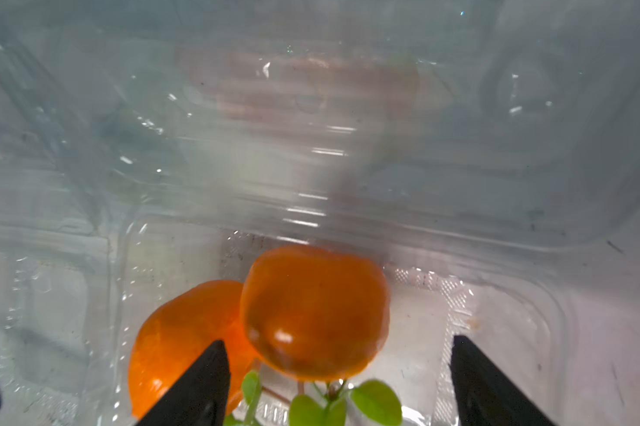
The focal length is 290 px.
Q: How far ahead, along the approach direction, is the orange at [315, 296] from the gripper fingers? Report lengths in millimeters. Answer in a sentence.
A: In the gripper's forward direction, the gap from the tips to the orange at [315, 296] measures 19 mm.
